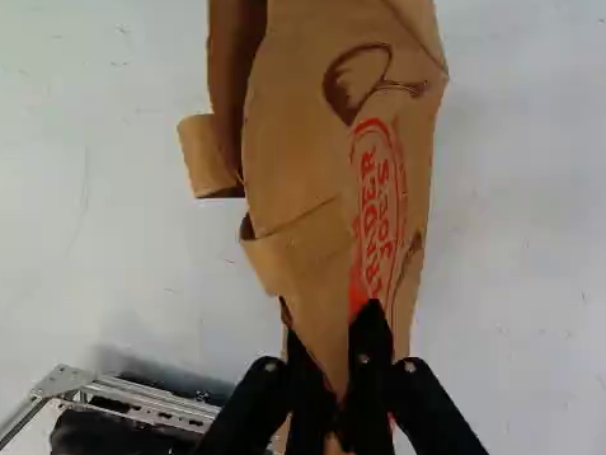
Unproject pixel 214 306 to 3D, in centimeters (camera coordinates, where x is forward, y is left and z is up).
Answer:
(52.0, 14.6, -13.3)

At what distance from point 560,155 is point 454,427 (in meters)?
0.446

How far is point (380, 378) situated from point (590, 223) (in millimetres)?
489

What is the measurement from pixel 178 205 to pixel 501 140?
0.459 meters

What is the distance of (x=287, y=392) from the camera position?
122 mm

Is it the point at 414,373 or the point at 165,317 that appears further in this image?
the point at 165,317

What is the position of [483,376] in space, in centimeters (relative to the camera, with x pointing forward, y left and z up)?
(50.7, -32.7, -27.2)

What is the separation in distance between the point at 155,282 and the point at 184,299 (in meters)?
0.052

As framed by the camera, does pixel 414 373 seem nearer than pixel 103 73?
Yes

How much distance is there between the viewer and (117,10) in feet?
1.281

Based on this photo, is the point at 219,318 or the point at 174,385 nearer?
the point at 219,318

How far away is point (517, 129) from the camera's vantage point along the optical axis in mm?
374

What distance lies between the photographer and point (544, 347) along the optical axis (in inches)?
18.67

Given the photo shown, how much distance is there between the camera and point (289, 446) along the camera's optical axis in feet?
0.307

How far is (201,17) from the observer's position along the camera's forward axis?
383 millimetres

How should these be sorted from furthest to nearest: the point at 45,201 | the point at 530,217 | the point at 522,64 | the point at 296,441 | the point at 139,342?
the point at 139,342
the point at 45,201
the point at 530,217
the point at 522,64
the point at 296,441

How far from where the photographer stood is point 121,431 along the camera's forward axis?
0.487 metres

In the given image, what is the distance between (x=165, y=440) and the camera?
1.618 ft

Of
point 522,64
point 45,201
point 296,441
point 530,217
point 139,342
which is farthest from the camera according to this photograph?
point 139,342

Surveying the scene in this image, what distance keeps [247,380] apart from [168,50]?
1.366 feet

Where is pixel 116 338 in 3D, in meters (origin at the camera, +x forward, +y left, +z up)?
(0.564, 0.326, -0.197)

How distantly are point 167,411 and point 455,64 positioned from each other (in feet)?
2.188

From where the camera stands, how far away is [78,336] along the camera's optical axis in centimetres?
57.2
